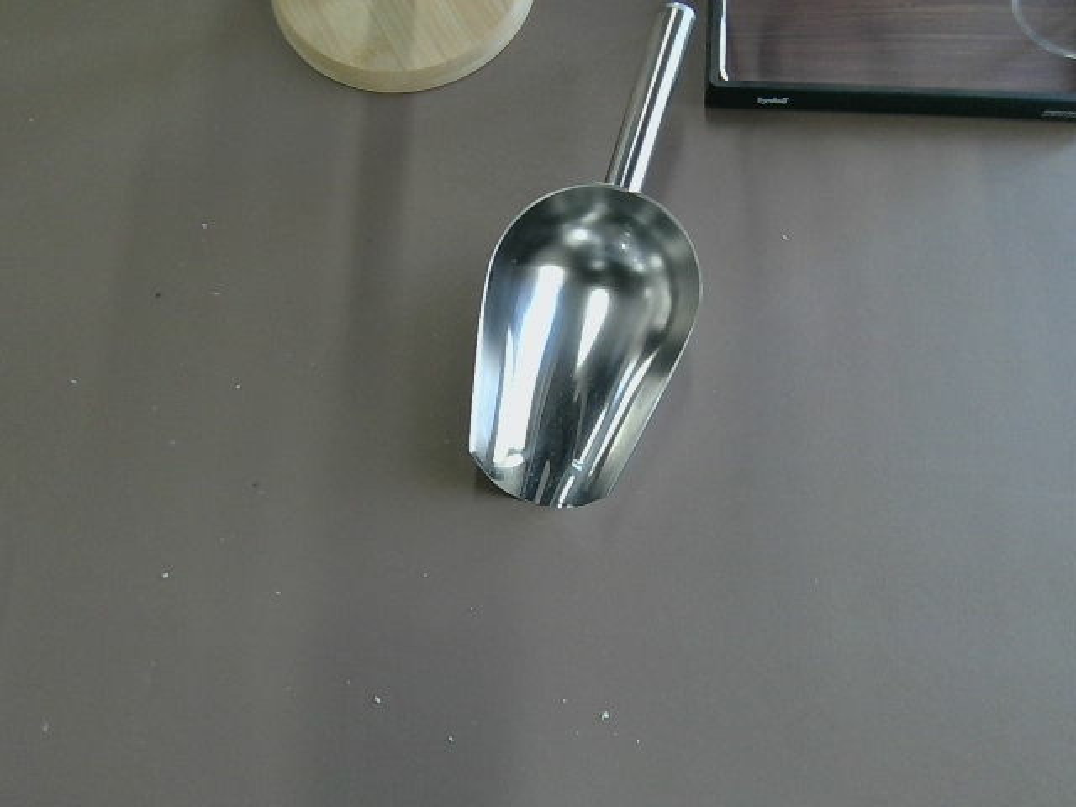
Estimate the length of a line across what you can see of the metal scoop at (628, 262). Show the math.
Physical size ~ 8.9 cm
Edges: (521, 214), (700, 295)
Apparent size = sqrt((700 - 521)**2 + (295 - 214)**2) = 196 px
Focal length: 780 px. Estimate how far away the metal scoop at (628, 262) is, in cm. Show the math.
Distance from the camera = focal length * physical size / apparent size = 780 * 8.9 / 196 = 35.4 cm
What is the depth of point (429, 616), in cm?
36.0
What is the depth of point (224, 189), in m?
0.416
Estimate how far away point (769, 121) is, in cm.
41.0
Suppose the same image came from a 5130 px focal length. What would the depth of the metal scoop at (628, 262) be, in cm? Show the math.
Distance from the camera = focal length * physical size / apparent size = 5130 * 8.9 / 196 = 232.9 cm
